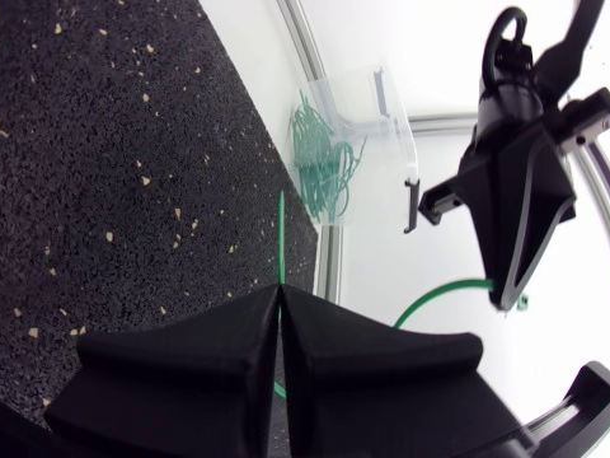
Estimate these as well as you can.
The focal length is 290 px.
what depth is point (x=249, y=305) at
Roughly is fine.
8 centimetres

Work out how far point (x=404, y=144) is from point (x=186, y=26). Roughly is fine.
26 centimetres

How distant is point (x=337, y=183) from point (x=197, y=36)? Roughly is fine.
27 centimetres

